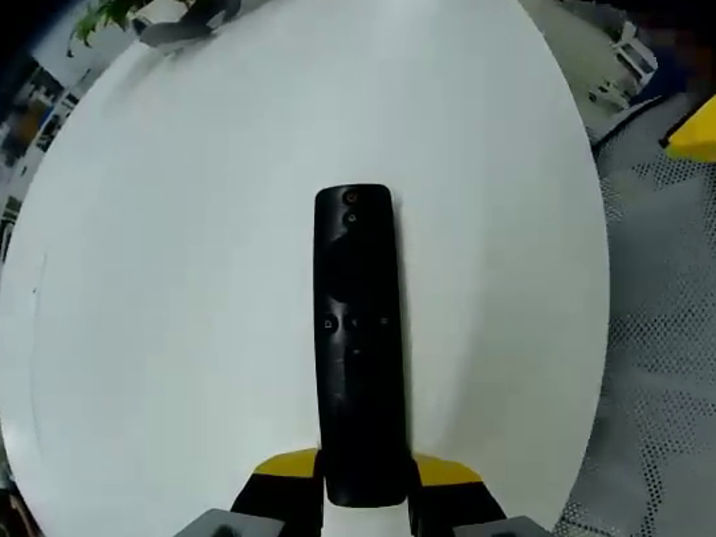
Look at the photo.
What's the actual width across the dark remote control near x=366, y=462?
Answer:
Approximately 3.5 cm.
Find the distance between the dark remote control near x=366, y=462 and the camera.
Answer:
Approximately 10.4 cm.
